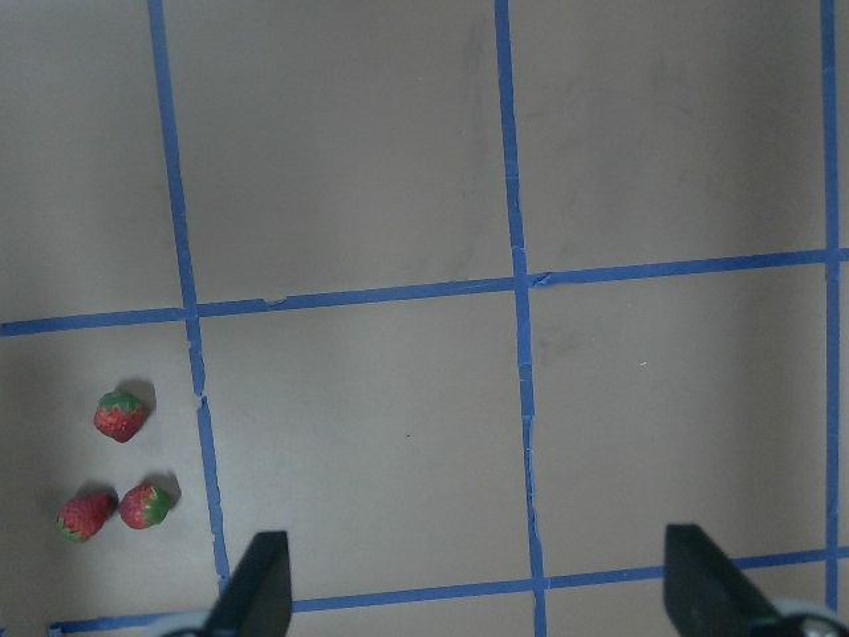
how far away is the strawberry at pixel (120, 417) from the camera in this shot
0.430 metres.
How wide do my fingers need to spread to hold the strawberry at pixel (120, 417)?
0.032 metres.
